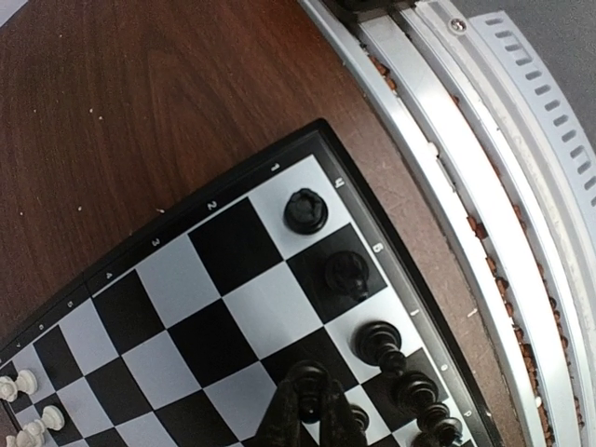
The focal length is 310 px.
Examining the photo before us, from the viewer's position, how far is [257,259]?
0.423 feet

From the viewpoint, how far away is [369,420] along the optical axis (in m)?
0.122

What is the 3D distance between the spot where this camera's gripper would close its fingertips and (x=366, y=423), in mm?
46

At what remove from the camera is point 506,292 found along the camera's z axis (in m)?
0.146

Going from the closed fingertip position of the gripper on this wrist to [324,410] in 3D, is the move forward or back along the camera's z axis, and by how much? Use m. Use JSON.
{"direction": "back", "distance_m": 0.018}

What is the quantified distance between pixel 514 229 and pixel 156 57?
22.8cm

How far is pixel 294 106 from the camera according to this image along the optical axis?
15.1 centimetres

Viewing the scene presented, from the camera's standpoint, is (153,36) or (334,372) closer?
(334,372)

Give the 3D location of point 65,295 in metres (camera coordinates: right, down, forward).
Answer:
(-0.127, 0.033, 0.130)

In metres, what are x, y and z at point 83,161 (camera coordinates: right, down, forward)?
(-0.133, -0.042, 0.152)

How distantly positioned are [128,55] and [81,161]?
0.242 feet

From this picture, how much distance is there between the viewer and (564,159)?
14.2 centimetres

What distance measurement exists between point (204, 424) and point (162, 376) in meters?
0.030

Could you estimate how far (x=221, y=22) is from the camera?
156mm

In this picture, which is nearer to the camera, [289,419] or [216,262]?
[289,419]

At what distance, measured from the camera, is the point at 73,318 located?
5.08 inches

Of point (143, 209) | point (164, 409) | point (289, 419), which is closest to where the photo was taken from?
point (289, 419)

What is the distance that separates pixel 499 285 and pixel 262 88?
16.5 cm

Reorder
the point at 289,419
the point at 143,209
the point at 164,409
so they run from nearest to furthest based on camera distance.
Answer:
the point at 289,419 < the point at 164,409 < the point at 143,209

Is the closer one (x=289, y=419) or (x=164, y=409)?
(x=289, y=419)

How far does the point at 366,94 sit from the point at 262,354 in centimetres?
13.7

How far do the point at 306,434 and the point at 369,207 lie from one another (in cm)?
10.6

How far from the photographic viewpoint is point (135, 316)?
12.8 cm

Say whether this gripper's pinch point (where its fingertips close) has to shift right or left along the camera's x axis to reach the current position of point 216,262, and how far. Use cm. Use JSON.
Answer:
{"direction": "left", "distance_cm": 3.9}

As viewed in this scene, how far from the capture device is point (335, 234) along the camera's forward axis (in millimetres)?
129

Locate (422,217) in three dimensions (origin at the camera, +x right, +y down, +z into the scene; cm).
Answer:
(5.6, -0.7, 14.6)

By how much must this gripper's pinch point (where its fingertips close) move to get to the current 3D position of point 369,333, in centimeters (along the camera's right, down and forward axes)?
(2.4, -1.3, 2.5)
